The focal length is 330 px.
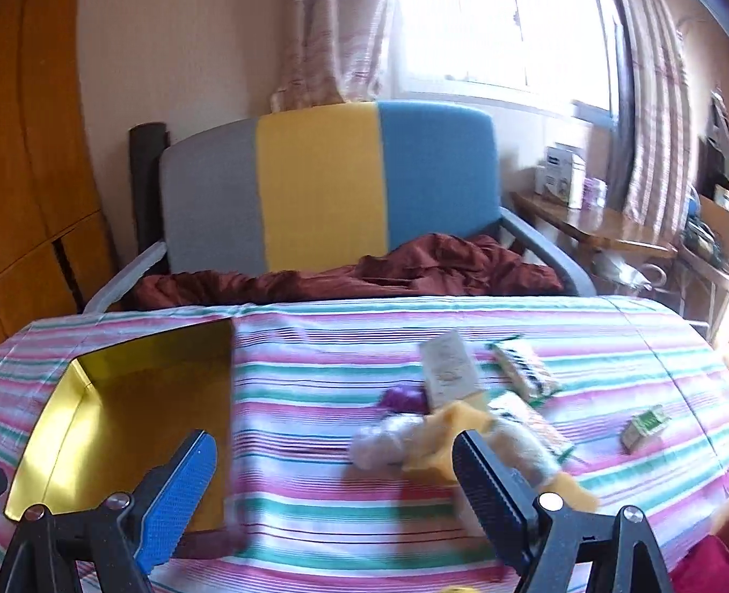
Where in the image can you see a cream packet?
(447, 366)

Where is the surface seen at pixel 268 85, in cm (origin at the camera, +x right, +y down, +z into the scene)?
(-32.8, -80.2, 101.2)

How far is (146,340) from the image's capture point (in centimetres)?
36.7

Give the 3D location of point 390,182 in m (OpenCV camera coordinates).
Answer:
(0.081, -0.340, 0.940)

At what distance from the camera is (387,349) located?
0.415 meters

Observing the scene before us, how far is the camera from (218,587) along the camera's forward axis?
0.504ft

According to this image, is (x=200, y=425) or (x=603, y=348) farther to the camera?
(x=603, y=348)

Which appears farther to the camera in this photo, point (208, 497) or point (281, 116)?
point (281, 116)

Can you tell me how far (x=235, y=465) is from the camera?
0.843 ft

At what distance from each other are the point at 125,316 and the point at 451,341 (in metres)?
0.586

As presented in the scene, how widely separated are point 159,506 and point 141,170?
130.5 cm

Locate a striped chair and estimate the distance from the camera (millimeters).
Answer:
[319, 190], 945 millimeters

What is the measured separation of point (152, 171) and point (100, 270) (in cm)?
52.8

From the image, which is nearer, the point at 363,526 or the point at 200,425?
the point at 363,526

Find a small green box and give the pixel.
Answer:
[643, 426]

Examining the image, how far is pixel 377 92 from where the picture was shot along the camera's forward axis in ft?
3.360

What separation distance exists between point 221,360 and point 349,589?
0.318 meters

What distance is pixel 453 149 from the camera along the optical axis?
0.920 meters

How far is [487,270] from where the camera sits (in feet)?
2.278

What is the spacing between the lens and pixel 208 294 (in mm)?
610
